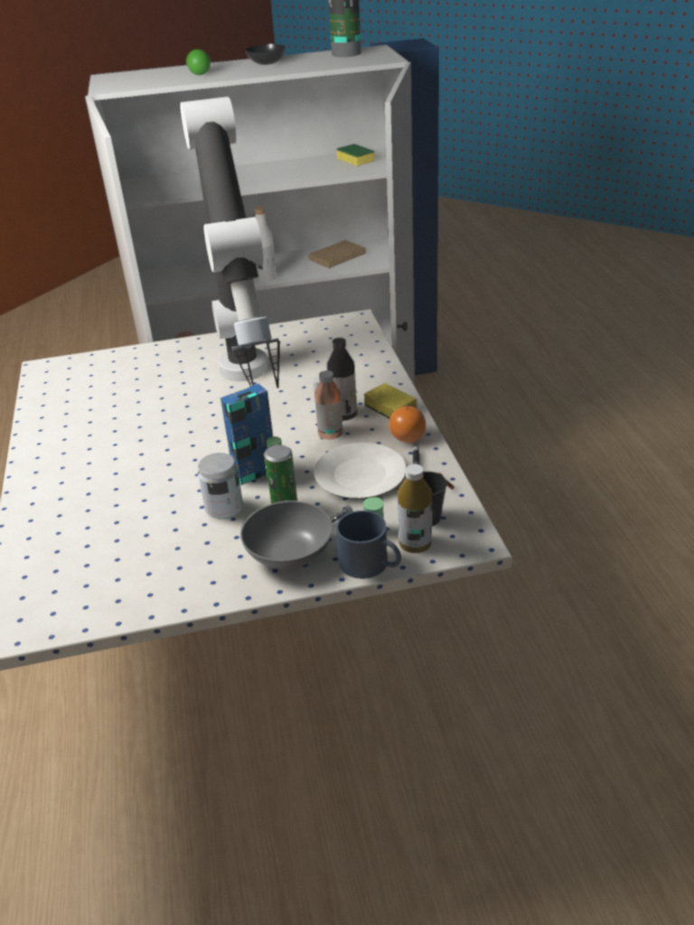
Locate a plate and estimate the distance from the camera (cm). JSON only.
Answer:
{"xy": [360, 470], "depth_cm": 181.3}

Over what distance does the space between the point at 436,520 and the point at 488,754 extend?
737mm

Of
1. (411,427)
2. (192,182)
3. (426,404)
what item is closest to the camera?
(411,427)

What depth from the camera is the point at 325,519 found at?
162.2 cm

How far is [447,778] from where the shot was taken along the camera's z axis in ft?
6.672

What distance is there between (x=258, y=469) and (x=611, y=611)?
1.175m

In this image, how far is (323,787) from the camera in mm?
2032

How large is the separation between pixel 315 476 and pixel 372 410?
0.290 metres

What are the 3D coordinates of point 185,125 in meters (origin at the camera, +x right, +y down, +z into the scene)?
(-0.334, -0.699, 1.816)

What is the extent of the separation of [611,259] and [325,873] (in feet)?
11.050

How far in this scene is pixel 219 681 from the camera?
2303mm

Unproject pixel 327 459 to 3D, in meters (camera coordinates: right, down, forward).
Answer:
(-0.041, -0.007, 1.835)

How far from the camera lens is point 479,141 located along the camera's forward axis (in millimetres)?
4859

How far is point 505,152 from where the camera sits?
4808 millimetres

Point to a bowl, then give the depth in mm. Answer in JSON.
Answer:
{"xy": [286, 534], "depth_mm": 1657}

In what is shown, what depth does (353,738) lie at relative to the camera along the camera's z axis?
2136mm

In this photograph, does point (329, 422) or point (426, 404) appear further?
point (426, 404)

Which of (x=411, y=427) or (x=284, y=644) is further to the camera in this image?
(x=284, y=644)

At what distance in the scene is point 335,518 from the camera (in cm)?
167.5
